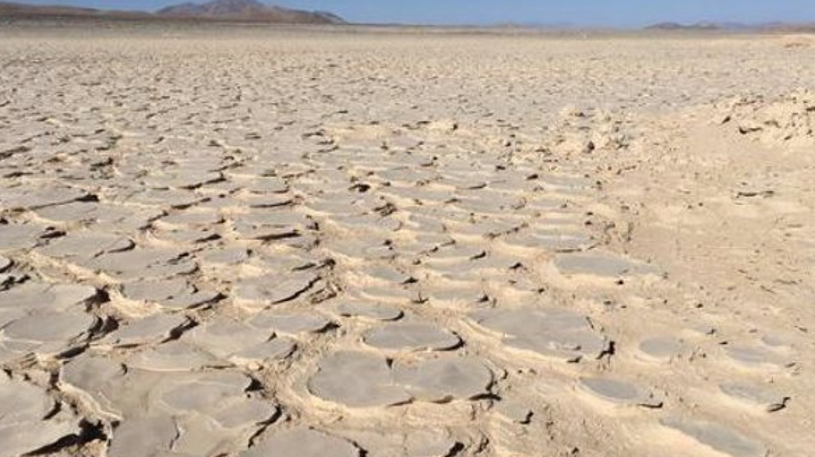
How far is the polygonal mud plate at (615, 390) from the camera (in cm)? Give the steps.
Endpoints: (578, 385), (662, 401)
Real span ~ 16.0 cm
Span in the image = sqrt((662 - 578)**2 + (401 - 385)**2) = 86 px
Focal length ~ 800 px
Distance = focal length * real span / span in the image = 800 * 16.0 / 86 = 148.8 cm
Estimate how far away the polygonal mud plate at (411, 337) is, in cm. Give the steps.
Endpoints: (361, 335), (458, 335)
Real span ~ 21.5 cm
Span in the image = 458 - 361 = 97 px
Distance = focal length * real span / span in the image = 800 * 21.5 / 97 = 177.3 cm
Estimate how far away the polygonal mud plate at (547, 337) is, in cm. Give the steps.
Endpoints: (469, 316), (609, 346)
Real span ~ 32.4 cm
Span in the image = sqrt((609 - 469)**2 + (346 - 316)**2) = 143 px
Distance = focal length * real span / span in the image = 800 * 32.4 / 143 = 181.3 cm
